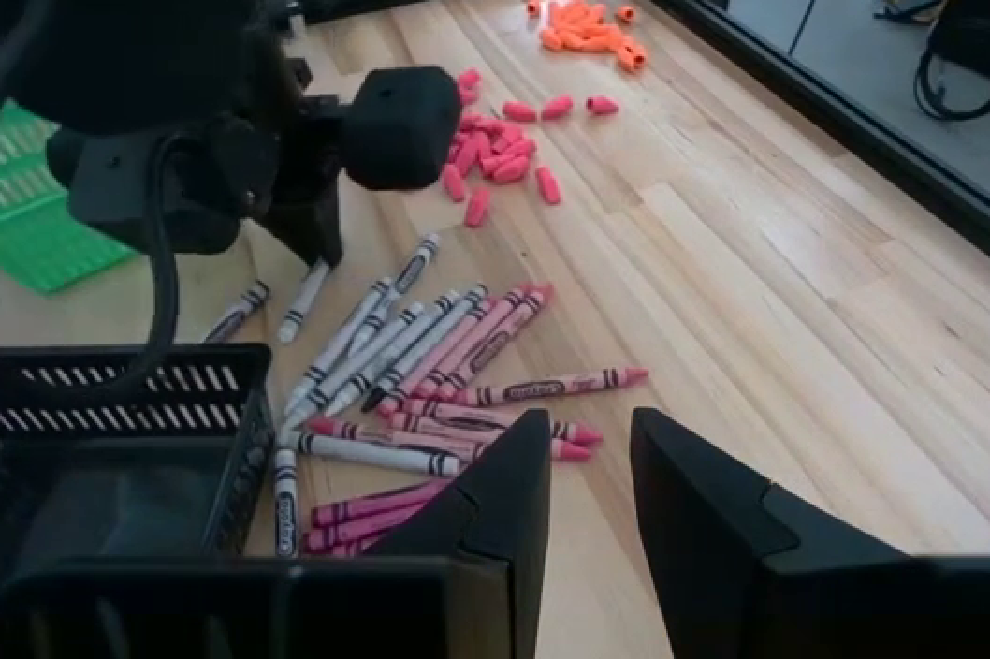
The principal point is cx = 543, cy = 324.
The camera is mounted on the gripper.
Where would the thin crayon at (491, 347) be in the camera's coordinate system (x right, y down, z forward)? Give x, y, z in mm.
(-25, 10, 307)
